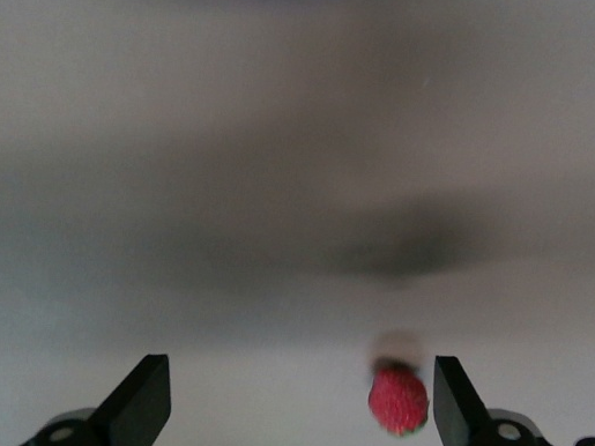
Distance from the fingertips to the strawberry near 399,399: 8 cm.
